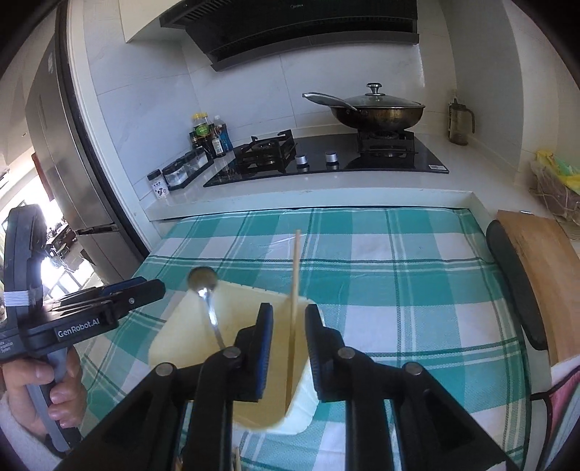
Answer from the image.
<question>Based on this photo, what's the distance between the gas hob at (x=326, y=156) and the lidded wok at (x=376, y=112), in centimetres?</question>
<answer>About 19.8 centimetres.</answer>
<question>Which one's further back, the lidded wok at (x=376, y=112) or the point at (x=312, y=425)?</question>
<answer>The lidded wok at (x=376, y=112).</answer>
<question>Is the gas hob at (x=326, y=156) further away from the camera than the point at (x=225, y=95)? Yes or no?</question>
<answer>No.</answer>
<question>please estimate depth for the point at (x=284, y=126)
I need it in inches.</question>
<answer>About 37.1 inches.</answer>
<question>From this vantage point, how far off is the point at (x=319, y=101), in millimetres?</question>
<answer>About 400 millimetres.</answer>
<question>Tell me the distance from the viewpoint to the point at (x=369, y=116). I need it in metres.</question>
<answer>About 0.500 metres.</answer>
